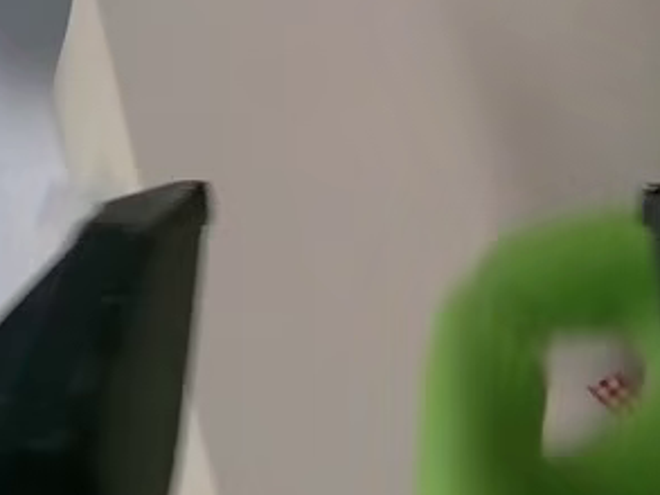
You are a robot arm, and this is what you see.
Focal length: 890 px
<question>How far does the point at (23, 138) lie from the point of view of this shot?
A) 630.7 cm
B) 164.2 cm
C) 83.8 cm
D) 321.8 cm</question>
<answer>C</answer>
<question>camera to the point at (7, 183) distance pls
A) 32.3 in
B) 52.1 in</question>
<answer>A</answer>
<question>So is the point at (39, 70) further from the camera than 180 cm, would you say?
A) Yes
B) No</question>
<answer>B</answer>
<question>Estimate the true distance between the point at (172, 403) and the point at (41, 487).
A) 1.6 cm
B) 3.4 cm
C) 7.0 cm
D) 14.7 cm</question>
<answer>A</answer>
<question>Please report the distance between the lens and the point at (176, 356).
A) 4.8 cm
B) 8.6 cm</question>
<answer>B</answer>
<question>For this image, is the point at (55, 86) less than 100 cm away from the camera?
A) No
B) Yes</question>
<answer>B</answer>
